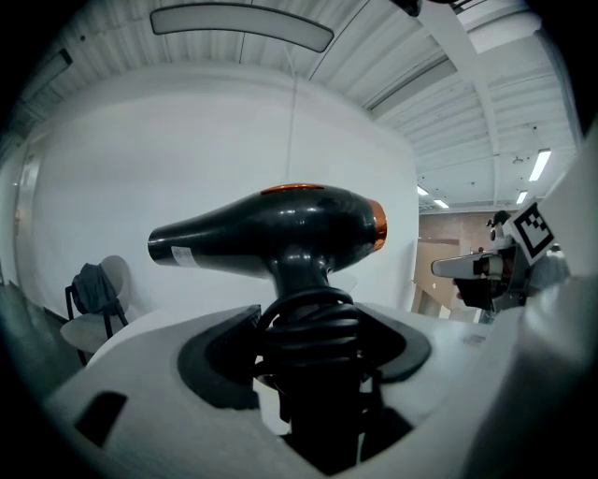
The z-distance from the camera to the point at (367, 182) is 1.25m.
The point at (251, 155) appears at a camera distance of 0.84m.
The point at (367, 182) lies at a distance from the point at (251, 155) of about 1.06m.
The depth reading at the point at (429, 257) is 1.26m.
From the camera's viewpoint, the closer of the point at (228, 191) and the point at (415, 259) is the point at (228, 191).
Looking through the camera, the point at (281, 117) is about 0.90m away.
